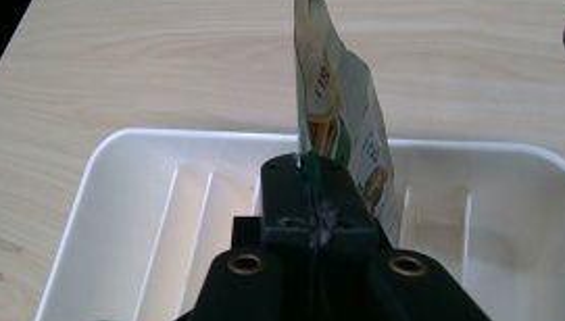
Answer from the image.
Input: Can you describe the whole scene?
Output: Two black gripper jaws with brass-coloured rings are closed on a thin printed packet, which is seen nearly edge-on. Behind and below them is a white plastic tray with raised ribs along its bottom. The tray sits on a pale surface with a wood-grain pattern.
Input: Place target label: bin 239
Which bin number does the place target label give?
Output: The label gives bin 239.
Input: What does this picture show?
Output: A black gripper holds a thin printed packet upright over a white ribbed tray on a light wood-grain table.
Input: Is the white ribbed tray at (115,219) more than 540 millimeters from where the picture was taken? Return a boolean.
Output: False
